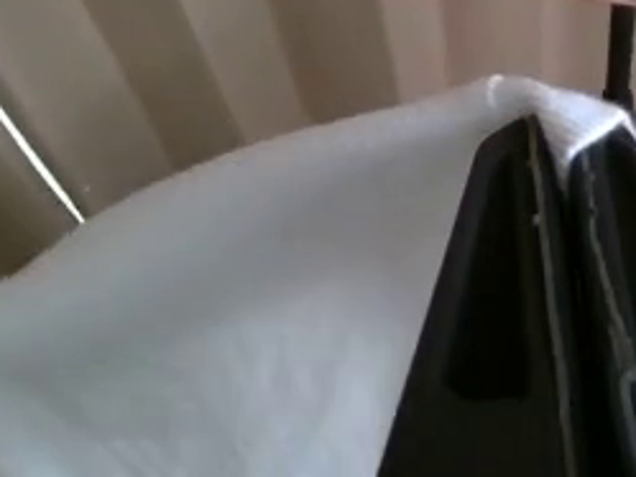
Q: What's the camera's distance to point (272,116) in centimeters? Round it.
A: 95 centimetres.
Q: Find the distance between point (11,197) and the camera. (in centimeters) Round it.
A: 87 centimetres.
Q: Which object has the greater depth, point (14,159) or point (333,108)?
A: Point (333,108).
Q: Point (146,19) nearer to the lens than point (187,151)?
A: Yep.
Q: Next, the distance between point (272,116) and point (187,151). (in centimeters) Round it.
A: 10 centimetres.
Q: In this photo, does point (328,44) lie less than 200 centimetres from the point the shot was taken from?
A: Yep.
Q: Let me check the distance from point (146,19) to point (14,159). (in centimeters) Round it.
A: 18 centimetres.
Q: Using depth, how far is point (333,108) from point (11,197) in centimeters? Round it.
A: 35 centimetres.
